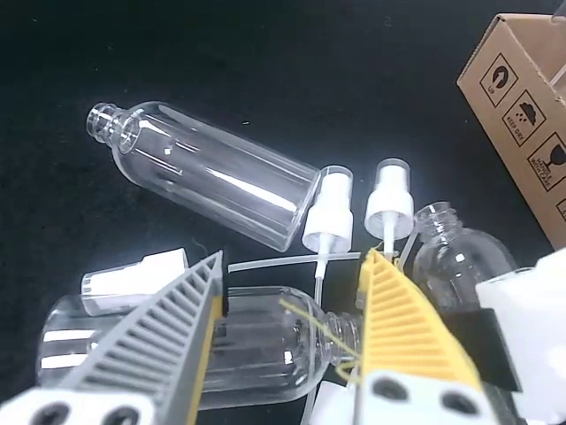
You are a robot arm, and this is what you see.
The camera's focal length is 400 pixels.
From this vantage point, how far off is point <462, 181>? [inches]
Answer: 9.7 in.
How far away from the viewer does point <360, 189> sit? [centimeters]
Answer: 23.5 cm.
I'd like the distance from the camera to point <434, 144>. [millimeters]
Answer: 261 mm.
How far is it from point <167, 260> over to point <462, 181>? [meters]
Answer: 0.179 m.
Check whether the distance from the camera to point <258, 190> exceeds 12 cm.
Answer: Yes.
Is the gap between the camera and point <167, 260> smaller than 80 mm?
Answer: No.
